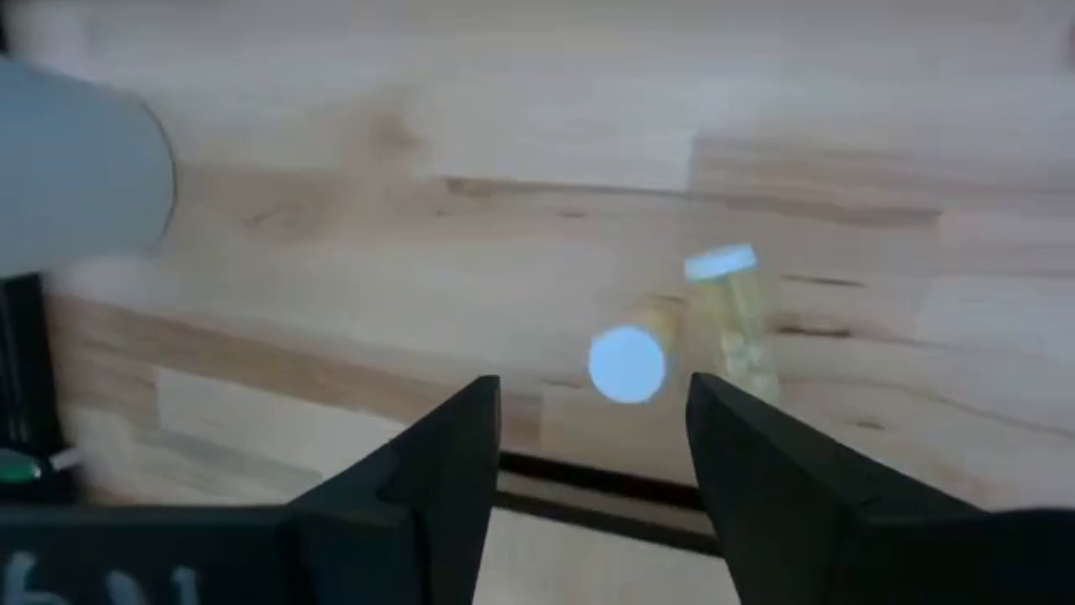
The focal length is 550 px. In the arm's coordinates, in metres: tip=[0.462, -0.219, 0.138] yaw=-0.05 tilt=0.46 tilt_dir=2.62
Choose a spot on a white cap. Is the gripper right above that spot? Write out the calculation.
White cap: at (629, 368)
Where the gripper would land: (695, 301)
Offset right in the picture: about -0.012 m
Offset up in the picture: about -0.015 m
Picture right, in the arm's axes = (cos(yaw), sin(yaw)) = (cos(-0.05), sin(-0.05)) = (0.999, -0.050)
Picture up, in the arm's axes = (-sin(yaw), cos(yaw)) = (0.050, 0.999)
Move = offset right * picture right + offset up * picture up = -0.012 * (0.999, -0.050) + (-0.015) * (0.050, 0.999) = (-0.013, -0.014) m
Goal = tip + move = (0.462, -0.219) + (-0.013, -0.014) = (0.449, -0.233) m
Length of the move = sqrt((-0.013)^2 + (-0.014)^2) = 0.019 m
Lined up (within 0.02 m)? 0.019 < 0.02, so yes
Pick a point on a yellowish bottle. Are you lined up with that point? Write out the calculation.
Yellowish bottle: at (733, 353)
Where the gripper would land: (695, 301)
Offset right in the picture: about 0.017 m
Offset up in the picture: about -0.021 m
Picture right, in the arm's axes = (cos(yaw), sin(yaw)) = (cos(-0.05), sin(-0.05)) = (0.999, -0.050)
Picture up, in the arm's axes = (-sin(yaw), cos(yaw)) = (0.050, 0.999)
Move = offset right * picture right + offset up * picture up = 0.017 * (0.999, -0.050) + (-0.021) * (0.050, 0.999) = (0.016, -0.022) m
Goal = tip + move = (0.462, -0.219) + (0.016, -0.022) = (0.478, -0.241) m
Length of the move = sqrt(0.016^2 + (-0.022)^2) = 0.027 m
Lined up (within 0.02 m)? 0.027 >= 0.02, so no
